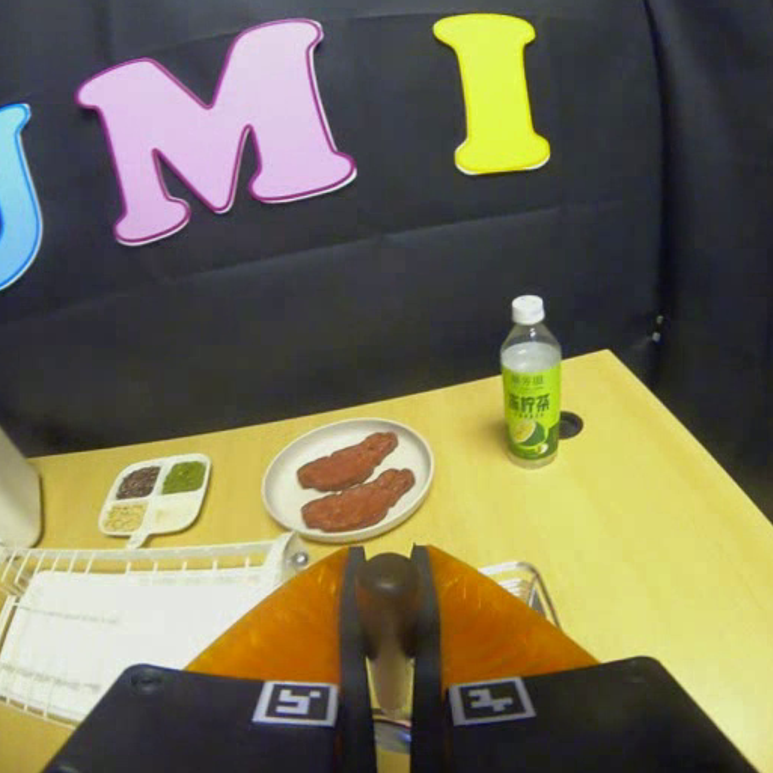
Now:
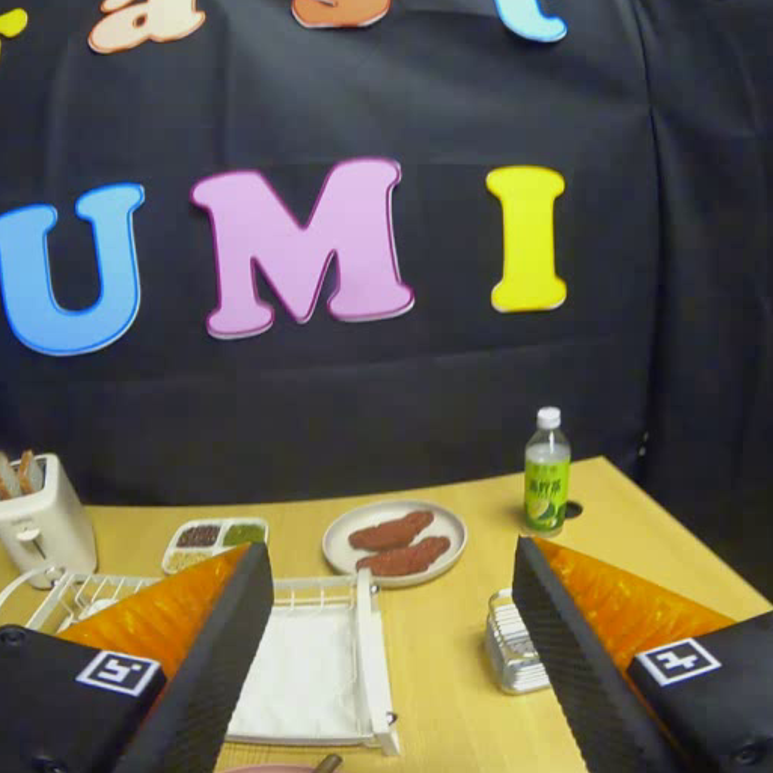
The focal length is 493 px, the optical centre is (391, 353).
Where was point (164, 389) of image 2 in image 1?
[85, 317]
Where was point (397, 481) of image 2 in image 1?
[358, 391]
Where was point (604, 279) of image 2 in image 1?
[596, 136]
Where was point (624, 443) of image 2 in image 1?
[634, 326]
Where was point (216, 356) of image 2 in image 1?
[131, 266]
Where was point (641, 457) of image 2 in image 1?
[654, 344]
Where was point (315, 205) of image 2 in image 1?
[220, 80]
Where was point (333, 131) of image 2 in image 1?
[237, 3]
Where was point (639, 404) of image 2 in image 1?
[650, 280]
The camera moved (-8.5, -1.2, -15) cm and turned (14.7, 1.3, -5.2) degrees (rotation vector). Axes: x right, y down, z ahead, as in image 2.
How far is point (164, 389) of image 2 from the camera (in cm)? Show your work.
In image 1: (85, 317)
Lens distortion: too large to triangulate
Depth ≈ 76.8 cm
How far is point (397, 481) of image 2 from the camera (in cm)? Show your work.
In image 1: (358, 391)
Lens distortion: too large to triangulate
Depth ≈ 89.4 cm
